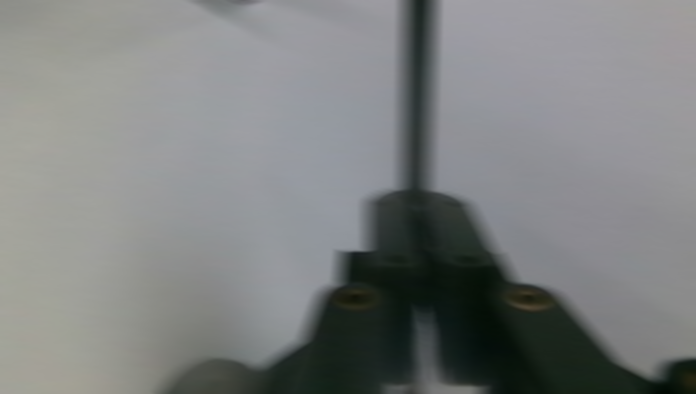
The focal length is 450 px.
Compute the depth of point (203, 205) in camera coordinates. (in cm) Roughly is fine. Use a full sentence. The camera is separated from point (203, 205) by 21 cm.
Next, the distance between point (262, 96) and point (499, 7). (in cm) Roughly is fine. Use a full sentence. The straight-line distance between point (262, 96) and point (499, 7) is 16 cm.
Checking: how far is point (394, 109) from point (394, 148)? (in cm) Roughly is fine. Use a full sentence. Measured in 3D, the distance from point (394, 109) to point (394, 148) is 3 cm.
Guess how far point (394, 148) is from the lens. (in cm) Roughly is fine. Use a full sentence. From the lens, point (394, 148) is about 22 cm away.
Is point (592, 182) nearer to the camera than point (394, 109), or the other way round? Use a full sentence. Comparing point (394, 109) and point (592, 182), the smaller distance from the camera belongs to point (592, 182).
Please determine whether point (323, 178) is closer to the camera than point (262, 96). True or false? true
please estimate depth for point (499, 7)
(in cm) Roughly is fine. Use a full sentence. Measured from the camera, point (499, 7) is 28 cm away.
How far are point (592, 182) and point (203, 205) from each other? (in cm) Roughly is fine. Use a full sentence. Point (592, 182) and point (203, 205) sit about 18 cm from each other.
